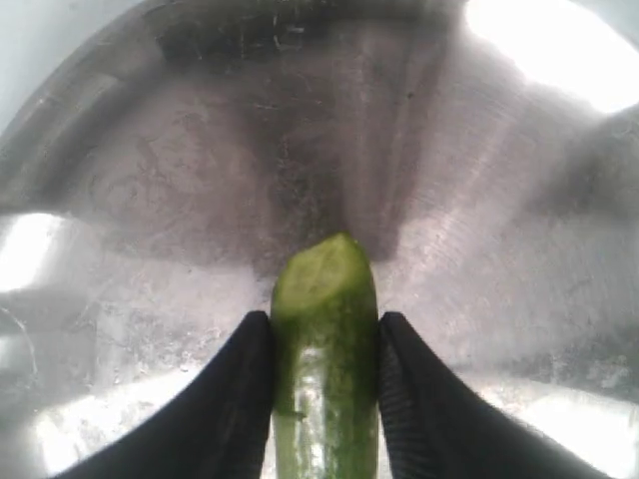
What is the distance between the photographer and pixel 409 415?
0.081 meters

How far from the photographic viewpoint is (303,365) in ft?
0.352

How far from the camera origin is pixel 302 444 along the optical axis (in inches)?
4.10

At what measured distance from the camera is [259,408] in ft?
0.310

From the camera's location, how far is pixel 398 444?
0.090m

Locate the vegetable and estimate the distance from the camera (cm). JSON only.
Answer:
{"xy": [326, 330], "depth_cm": 10.8}

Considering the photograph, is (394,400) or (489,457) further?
(394,400)

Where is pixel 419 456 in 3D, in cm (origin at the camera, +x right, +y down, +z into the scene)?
(1.5, 3.5, 7.2)

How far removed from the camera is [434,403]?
0.077 metres

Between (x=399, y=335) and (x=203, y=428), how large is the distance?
0.045m

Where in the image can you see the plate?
(150, 199)

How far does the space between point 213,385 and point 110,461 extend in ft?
0.074

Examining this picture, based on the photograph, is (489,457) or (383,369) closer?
(489,457)

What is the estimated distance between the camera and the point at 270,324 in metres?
0.109

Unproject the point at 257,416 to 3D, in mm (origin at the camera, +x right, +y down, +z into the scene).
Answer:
(-11, 37, 92)

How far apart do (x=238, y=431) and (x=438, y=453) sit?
31 mm

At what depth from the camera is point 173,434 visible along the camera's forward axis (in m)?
0.069
